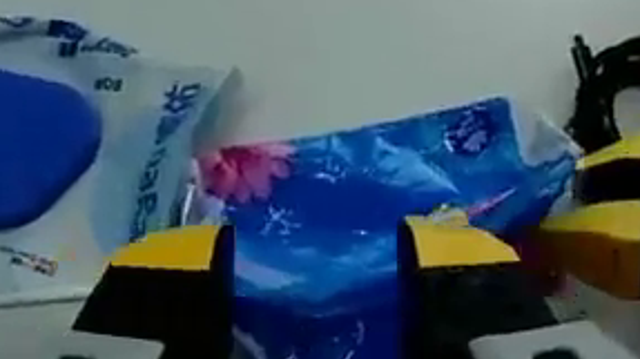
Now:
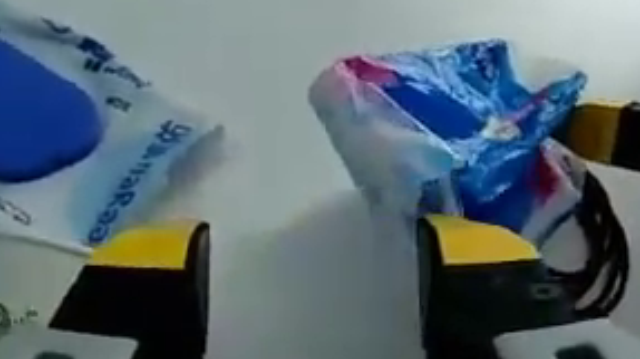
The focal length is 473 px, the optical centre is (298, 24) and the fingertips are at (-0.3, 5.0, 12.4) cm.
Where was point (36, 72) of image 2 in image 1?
[11, 84]
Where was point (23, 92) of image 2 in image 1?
[2, 113]
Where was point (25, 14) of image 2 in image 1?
out of view
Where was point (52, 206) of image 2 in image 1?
[72, 238]
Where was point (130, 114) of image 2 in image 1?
[125, 92]
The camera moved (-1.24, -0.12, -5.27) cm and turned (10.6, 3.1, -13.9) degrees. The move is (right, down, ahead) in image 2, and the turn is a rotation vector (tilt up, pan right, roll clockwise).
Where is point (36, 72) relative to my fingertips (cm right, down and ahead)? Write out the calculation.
Match in image 1: (11, 84)
Lens distortion: too large to triangulate
Estimated depth: about 22.8 cm
Right of the camera: about -14.3 cm
Down from the camera: about 2.6 cm
Offset = (right, down, depth) - fingertips = (-14.3, 2.6, 22.8) - (-0.3, 5.0, 12.4) = (-14.0, -2.4, 10.4) cm
Between the fingers? no
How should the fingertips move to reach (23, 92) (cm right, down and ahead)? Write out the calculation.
Match in image 1: (2, 113)
Lens distortion: too large to triangulate
Estimated depth: about 21.6 cm
Right of the camera: about -14.5 cm
Down from the camera: about 3.6 cm
Offset = (right, down, depth) - fingertips = (-14.5, 3.6, 21.6) - (-0.3, 5.0, 12.4) = (-14.2, -1.4, 9.2) cm
Between the fingers? no
